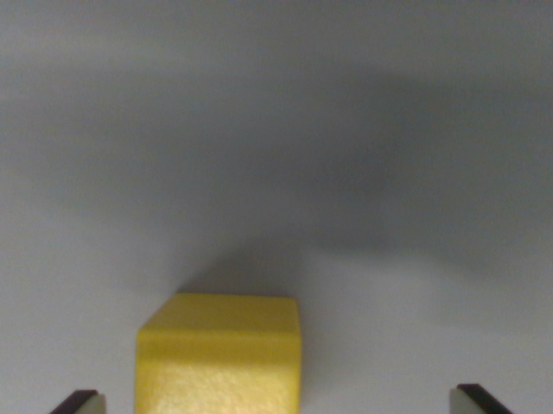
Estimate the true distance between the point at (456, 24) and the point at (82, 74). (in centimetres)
Approximately 12.3 cm
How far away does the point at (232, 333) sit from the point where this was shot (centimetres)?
Approximately 13.9 cm
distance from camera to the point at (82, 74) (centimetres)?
Approximately 17.5 cm
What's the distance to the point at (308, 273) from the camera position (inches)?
Approximately 7.1 in
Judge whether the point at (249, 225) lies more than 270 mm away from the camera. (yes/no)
No
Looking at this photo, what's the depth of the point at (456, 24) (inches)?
Approximately 6.8 in
